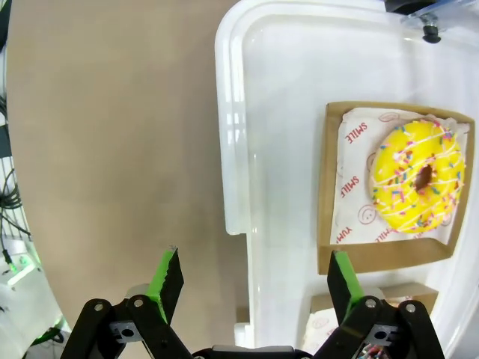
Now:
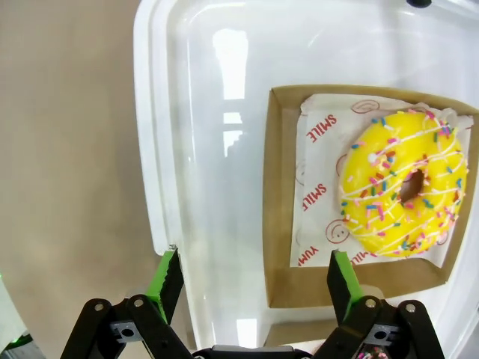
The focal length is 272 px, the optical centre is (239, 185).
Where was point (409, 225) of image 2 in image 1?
[422, 207]
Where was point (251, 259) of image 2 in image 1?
[299, 238]
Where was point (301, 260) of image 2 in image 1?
[339, 238]
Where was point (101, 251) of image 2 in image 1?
[163, 238]
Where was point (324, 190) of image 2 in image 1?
[357, 181]
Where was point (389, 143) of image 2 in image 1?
[408, 145]
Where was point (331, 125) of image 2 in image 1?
[363, 130]
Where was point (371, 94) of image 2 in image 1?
[394, 108]
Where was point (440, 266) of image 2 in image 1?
[446, 243]
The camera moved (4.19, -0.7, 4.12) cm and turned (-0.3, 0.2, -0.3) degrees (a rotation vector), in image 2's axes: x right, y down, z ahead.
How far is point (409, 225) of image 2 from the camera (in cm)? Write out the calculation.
Match in image 1: (422, 207)
Lens distortion: too large to triangulate
Depth: about 13.8 cm
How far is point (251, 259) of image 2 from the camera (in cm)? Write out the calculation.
Match in image 1: (299, 238)
Lens distortion: small
Corrected for the turn = (299, 238) rotated by (0.3, -0.2, 0.3) degrees = (298, 237)
Shift in x = 298 - 251 = 47 px
Pixels from centre = 298 - 239 = 59 px
Depth = (focal length * move right - pixels from centre * move ahead) / shift = (272 * 4.19 - 59 * 4.12) / 47 = (1139.68 - 243.08) / 47 = 896.6 / 47 = 19.1 cm
